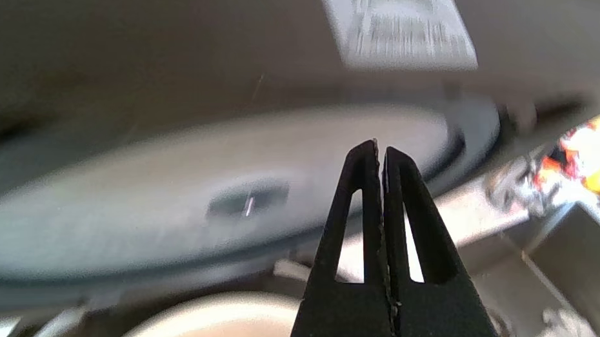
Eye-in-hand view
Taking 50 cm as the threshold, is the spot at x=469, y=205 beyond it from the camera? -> yep
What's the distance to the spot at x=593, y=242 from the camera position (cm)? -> 85.2 cm
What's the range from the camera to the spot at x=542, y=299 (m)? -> 0.909 m
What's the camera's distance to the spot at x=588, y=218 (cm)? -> 85.4 cm
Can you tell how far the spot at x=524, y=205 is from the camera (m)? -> 0.788 m
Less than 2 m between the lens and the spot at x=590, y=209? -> yep
